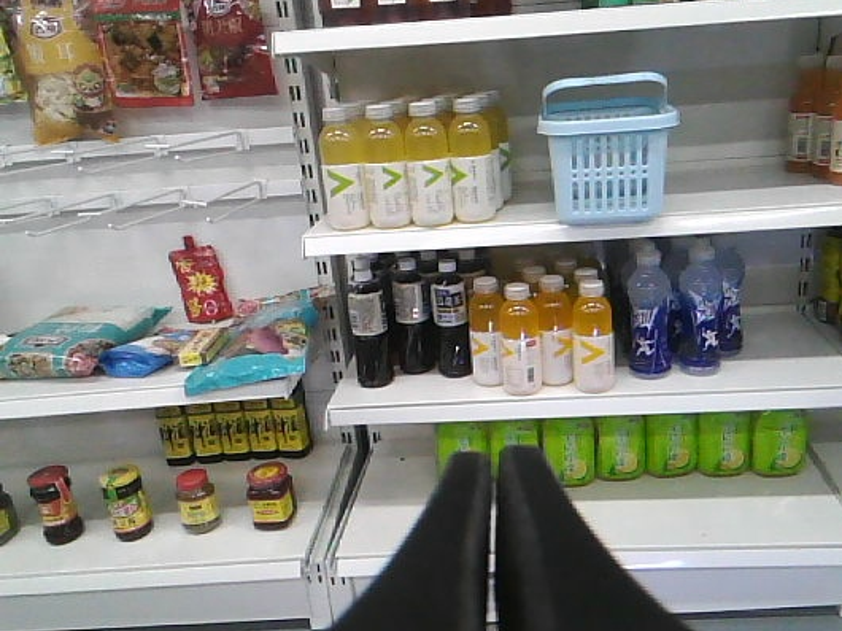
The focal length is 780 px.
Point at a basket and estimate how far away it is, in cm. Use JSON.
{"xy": [607, 148], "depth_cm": 110.1}
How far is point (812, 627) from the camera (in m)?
1.321
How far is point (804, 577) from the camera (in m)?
1.318
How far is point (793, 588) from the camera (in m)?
1.330
